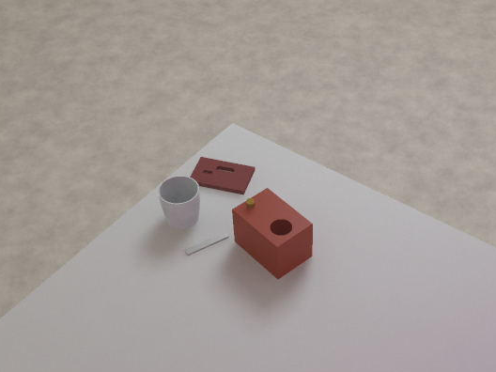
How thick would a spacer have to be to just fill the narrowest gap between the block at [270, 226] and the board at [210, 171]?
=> approx. 6.9cm
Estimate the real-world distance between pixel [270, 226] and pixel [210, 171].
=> approx. 21.6cm
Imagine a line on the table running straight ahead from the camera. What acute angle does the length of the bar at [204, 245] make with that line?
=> approx. 63 deg
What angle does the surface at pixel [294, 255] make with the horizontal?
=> approx. 90 deg
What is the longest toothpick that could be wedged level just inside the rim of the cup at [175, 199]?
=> approx. 5.8cm
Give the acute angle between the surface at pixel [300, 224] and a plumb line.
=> approx. 89 deg
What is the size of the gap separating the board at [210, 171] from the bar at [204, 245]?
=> approx. 8.6cm
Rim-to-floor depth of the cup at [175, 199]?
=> approx. 5.8cm
